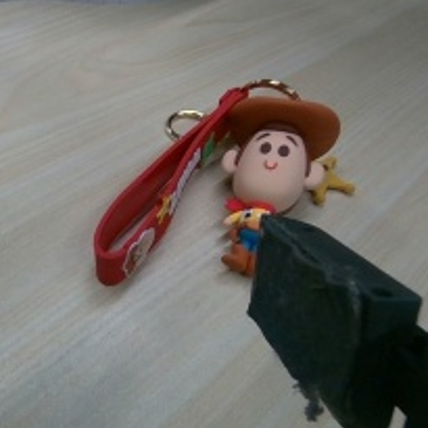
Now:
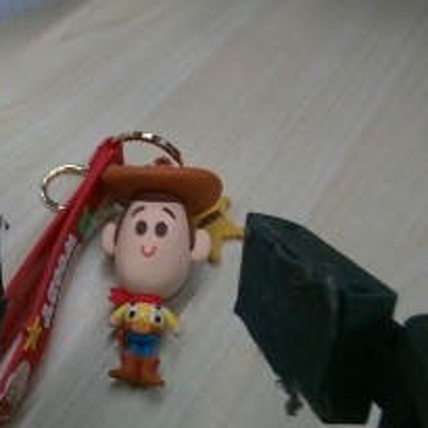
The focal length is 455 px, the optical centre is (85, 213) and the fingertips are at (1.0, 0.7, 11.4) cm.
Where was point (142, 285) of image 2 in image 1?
[261, 193]
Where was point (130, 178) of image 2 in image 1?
[260, 107]
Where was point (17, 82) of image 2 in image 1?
[148, 48]
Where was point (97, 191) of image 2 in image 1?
[223, 122]
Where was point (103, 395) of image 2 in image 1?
[212, 278]
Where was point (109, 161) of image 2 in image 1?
[237, 101]
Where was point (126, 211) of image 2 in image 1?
[250, 139]
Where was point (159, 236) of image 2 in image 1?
[282, 156]
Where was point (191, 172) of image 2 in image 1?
[318, 107]
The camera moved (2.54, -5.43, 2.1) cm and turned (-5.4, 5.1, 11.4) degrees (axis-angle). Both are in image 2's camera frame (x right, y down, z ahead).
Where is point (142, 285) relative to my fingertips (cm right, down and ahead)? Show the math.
Match in image 1: (261, 193)
Lens distortion: small
With the camera's turn undone = (261, 193) rotated by (5.4, -5.1, -11.4) degrees = (206, 121)
Disparity in y = 121 - 285 = -164 px
Pixels from centre = 121 - 213 = -92 px
Depth = (focal length * move down - pixels from centre * move ahead) / disparity = (455 * (-5.43) - (-92) * 2.1) / (-164) = (-2470.65 - (-193.2)) / (-164) = -2277.45 / (-164) = 13.9 cm
Right of the camera = (x - centre x) * depth / focal length = (142 - 85) * 13.9 / 455 = 1.7 cm
Down from the camera = (y - centre y) * depth / focal length = (285 - 213) * 13.9 / 455 = 2.2 cm
Offset = (right, down, depth) - fingertips = (1.7, 2.2, 13.9) - (1.0, 0.7, 11.4) = (0.7, 1.5, 2.5) cm
Is that point where the fingertips would close? no
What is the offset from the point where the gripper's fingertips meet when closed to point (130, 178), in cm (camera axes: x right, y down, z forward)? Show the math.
Match in image 1: (260, 107)
Lens distortion: small
With the camera's turn undone = (260, 107) rotated by (5.4, -5.1, -11.4) degrees = (191, 36)
Disparity in y = 36 - 178 = -142 px
Pixels from centre = 36 - 213 = -177 px
Depth = (focal length * move down - pixels from centre * move ahead) / disparity = (455 * (-5.43) - (-177) * 2.1) / (-142) = (-2470.65 - (-371.7)) / (-142) = -2098.95 / (-142) = 14.8 cm
Right of the camera = (x - centre x) * depth / focal length = (130 - 85) * 14.8 / 455 = 1.5 cm
Down from the camera = (y - centre y) * depth / focal length = (178 - 213) * 14.8 / 455 = -1.1 cm
Offset = (right, down, depth) - fingertips = (1.5, -1.1, 14.8) - (1.0, 0.7, 11.4) = (0.5, -1.8, 3.4) cm
Is that point where the fingertips would close? no
